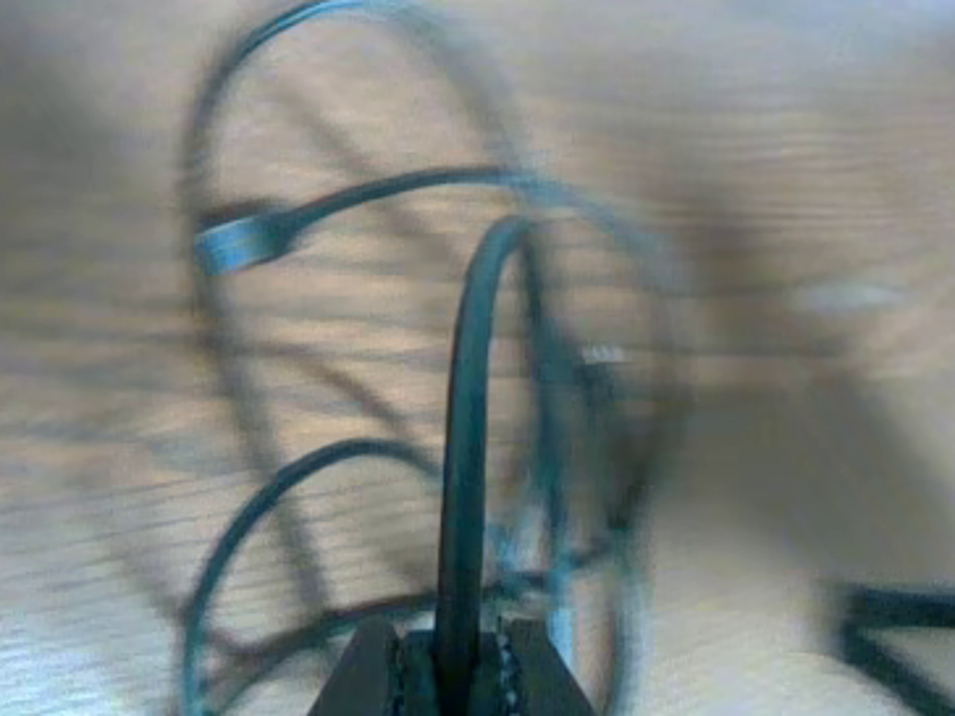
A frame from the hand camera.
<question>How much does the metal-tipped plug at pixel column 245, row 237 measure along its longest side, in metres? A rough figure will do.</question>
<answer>0.03 m or so.</answer>
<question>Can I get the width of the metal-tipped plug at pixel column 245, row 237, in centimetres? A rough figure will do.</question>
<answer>Just about 2 cm.</answer>
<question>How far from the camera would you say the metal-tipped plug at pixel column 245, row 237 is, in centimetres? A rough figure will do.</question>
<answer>25 cm or so.</answer>
